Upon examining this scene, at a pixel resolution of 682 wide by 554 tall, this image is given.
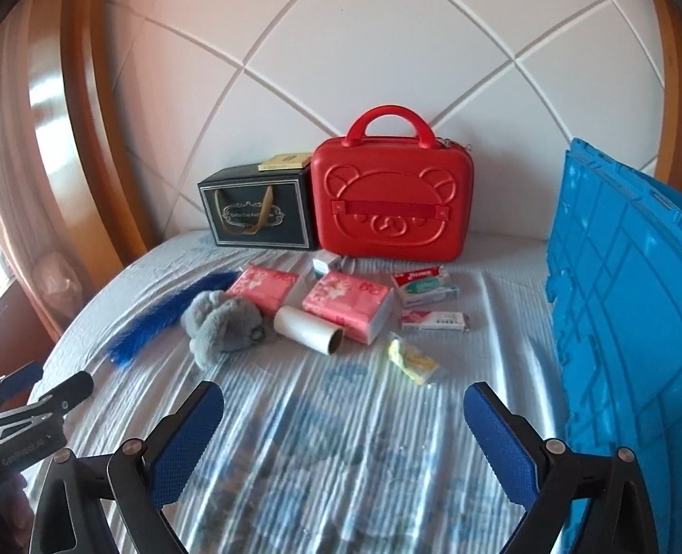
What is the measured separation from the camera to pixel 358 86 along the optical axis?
523 millimetres

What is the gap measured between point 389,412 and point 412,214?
12.87 inches

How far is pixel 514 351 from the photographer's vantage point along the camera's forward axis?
372mm

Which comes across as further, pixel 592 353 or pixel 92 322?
pixel 92 322

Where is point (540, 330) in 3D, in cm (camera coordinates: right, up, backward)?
(33.4, -8.3, -40.0)

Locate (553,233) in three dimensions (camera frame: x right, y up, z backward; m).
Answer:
(0.326, 0.074, -0.359)

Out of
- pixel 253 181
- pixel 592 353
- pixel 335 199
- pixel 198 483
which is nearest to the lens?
pixel 592 353

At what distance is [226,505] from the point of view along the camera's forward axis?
0.780ft

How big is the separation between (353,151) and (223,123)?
39.5cm

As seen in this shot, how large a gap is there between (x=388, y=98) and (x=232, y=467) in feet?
2.279

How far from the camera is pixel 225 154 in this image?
2.205ft

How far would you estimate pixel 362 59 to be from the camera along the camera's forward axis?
0.484 meters

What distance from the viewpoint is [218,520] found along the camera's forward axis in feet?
0.727

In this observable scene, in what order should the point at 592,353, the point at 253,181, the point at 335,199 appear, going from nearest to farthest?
1. the point at 592,353
2. the point at 335,199
3. the point at 253,181

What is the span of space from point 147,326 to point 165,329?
0.127ft

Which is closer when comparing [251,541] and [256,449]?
[251,541]

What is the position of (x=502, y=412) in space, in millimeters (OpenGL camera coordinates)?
(54, -44, -79)

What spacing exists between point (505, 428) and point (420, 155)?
0.448 meters

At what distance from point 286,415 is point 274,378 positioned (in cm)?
6.4

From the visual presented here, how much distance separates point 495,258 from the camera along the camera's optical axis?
0.568 m

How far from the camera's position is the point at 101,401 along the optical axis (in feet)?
1.136

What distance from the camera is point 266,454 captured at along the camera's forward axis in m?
0.293

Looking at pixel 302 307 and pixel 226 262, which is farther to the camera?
pixel 226 262
